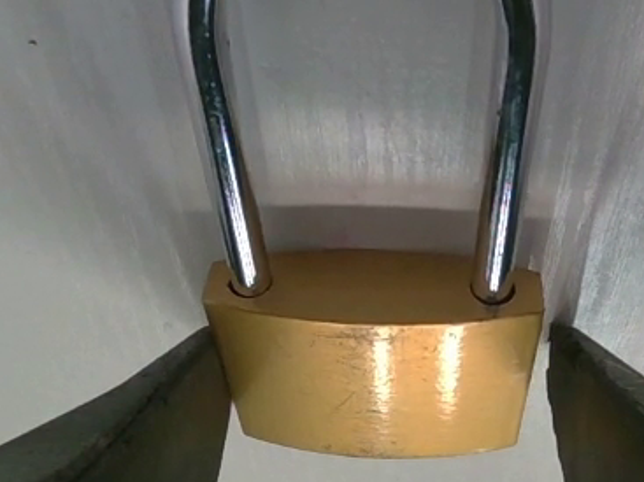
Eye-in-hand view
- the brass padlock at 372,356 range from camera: 124 mm.
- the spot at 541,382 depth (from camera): 155 mm.
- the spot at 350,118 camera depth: 109 mm.
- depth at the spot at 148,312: 151 mm.
